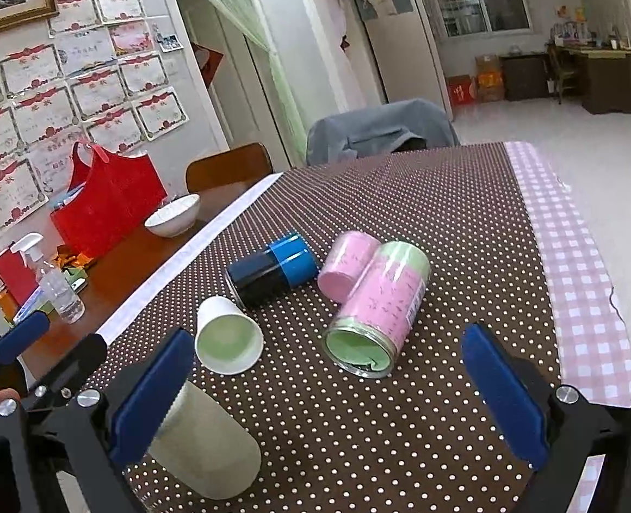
Depth reading at the spot at x=105, y=283? Give it in inches. Answer: 28.7
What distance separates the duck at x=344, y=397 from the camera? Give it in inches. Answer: Duck not visible
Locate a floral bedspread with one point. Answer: Not visible
